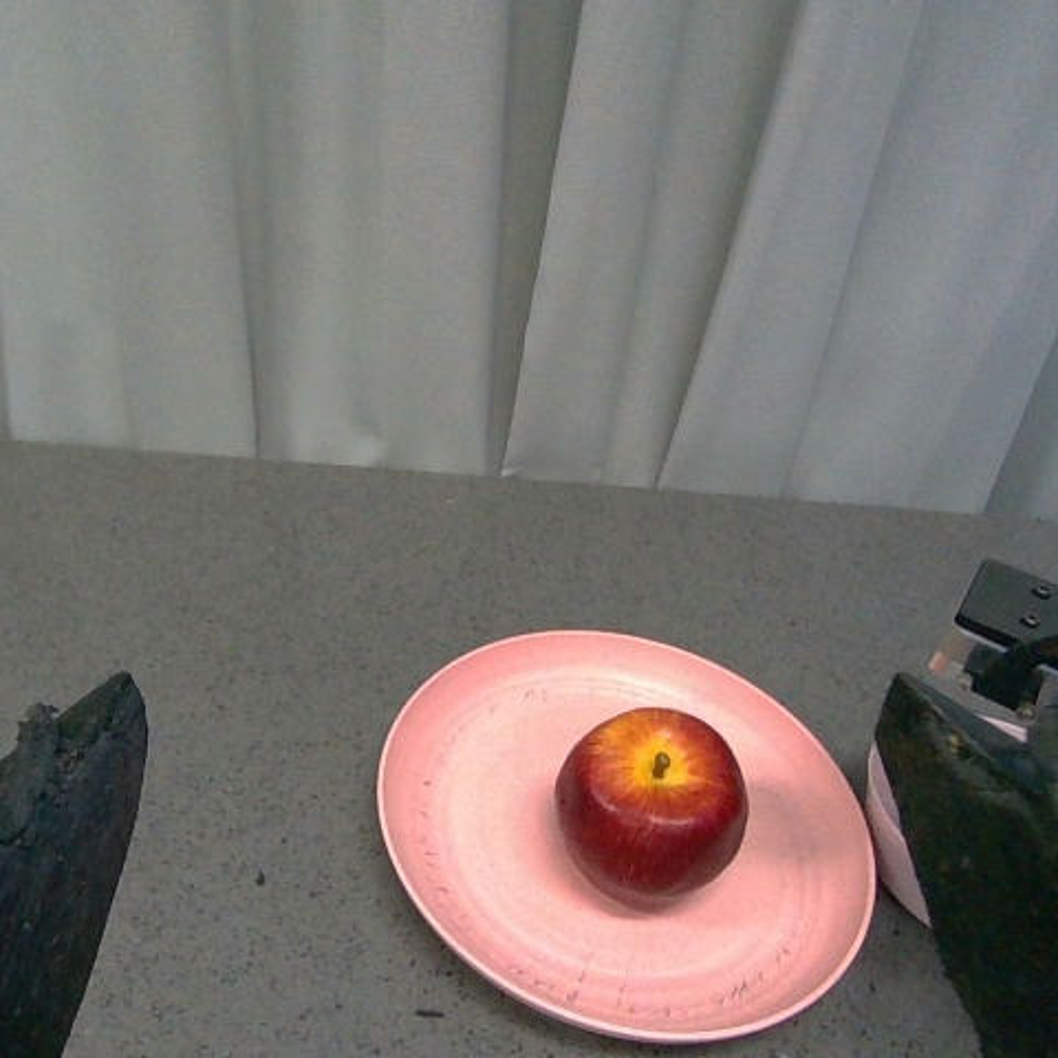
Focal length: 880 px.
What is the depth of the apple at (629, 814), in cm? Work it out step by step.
True span: about 8.0 cm
Edge pixels: (566, 847), (737, 761)
Span in pixels = sqrt((737 - 566)^2 + (847 - 761)^2) = 191 px
Depth = focal length * true span / span in pixels = 880 * 8.0 / 191 = 36.9 cm
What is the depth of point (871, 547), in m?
0.661
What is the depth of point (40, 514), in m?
0.648
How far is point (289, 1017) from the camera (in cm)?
34.4
